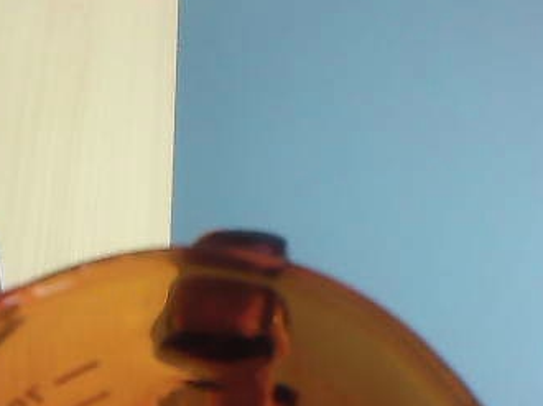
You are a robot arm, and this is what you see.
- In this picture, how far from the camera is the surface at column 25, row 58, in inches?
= 21.2
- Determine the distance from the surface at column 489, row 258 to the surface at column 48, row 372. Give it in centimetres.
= 182.6
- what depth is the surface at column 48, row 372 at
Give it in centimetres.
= 8.6
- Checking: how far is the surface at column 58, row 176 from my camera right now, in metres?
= 0.557
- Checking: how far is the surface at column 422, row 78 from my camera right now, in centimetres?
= 212.3
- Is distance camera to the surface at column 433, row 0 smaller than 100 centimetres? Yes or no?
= no
